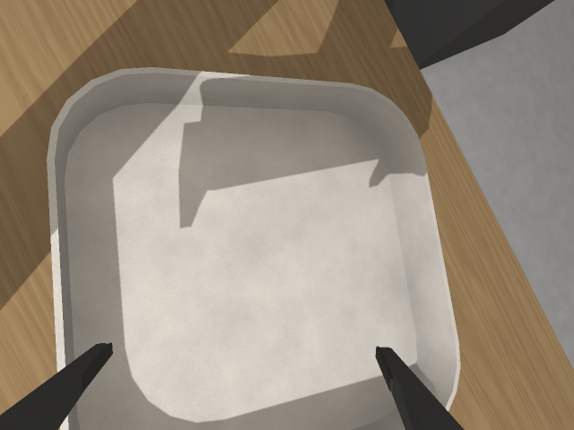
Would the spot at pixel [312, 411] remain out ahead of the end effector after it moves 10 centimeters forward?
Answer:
no
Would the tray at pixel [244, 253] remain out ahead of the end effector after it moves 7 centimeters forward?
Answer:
yes
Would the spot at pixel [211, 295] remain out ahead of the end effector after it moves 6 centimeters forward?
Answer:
yes
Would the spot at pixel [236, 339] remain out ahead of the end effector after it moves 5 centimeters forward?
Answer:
yes
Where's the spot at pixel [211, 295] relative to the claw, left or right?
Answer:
left
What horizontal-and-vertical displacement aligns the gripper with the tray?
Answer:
left by 1 centimeter / up by 1 centimeter
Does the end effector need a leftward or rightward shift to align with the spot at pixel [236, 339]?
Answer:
left
